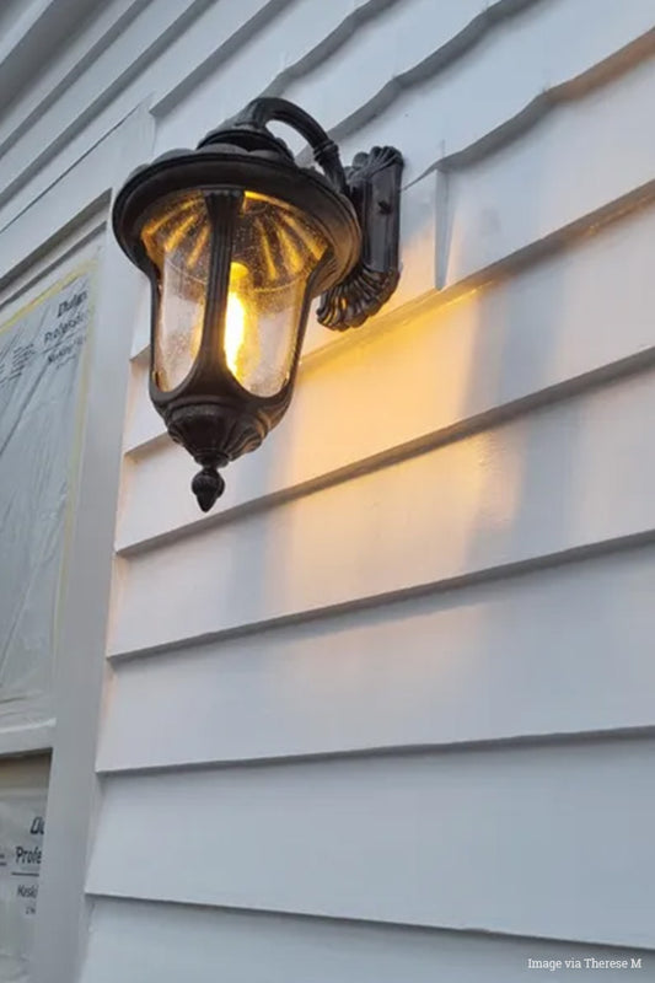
**Question:** For my lab report, what is the width of the outdoor wall lantern @ (x=253, y=272)?
(1) 0.44 meters
(2) 0.26 meters
(3) 0.15 meters
(4) 0.76 meters
**Answer:** (2)

**Question:** Length of the seeded glass panel @ (x=268, y=290) (longest side)?
(1) 0.11 meters
(2) 0.07 meters
(3) 0.18 meters
**Answer:** (3)

**Question:** Using depth, how far is the lantern glass shade @ (x=246, y=293) from the lantern base ornament @ (x=214, y=441)?
(1) 0.15 meters
(2) 0.09 meters
**Answer:** (1)

**Question:** How wide do my fingers need to spread to hold the lantern base ornament @ (x=214, y=441)?
(1) 0.24 meters
(2) 0.10 meters
(3) 0.16 meters
(4) 0.07 meters
**Answer:** (2)

**Question:** Grasp planning: width of the lantern glass shade @ (x=246, y=293)?
(1) 0.18 meters
(2) 0.09 meters
**Answer:** (1)

**Question:** I'd like the distance from the camera to the outdoor wall lantern @ (x=253, y=272).
(1) 2.43 meters
(2) 1.19 meters
(3) 1.70 meters
**Answer:** (3)

